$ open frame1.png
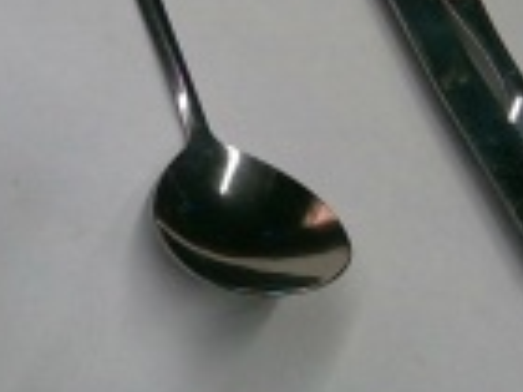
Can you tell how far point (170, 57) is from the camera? 0.203 m
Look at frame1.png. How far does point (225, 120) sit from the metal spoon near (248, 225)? 0.043 m
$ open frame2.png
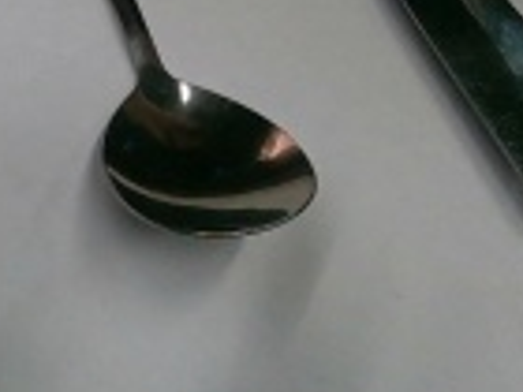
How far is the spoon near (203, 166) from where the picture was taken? 0.147 m
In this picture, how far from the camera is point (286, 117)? 0.180 m
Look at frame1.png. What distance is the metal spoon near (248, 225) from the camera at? 0.164 m
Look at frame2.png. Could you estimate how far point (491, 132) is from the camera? 0.185 m
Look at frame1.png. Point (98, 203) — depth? 0.175 m
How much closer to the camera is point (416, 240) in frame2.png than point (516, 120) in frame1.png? 0.048 m
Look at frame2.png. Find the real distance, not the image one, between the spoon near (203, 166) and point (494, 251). 0.063 m
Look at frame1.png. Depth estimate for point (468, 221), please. 0.204 m
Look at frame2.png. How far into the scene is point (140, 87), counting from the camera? 0.165 m
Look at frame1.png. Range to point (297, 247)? 0.162 m
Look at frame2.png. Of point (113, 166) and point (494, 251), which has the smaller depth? point (113, 166)
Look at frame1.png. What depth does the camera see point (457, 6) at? 0.239 m
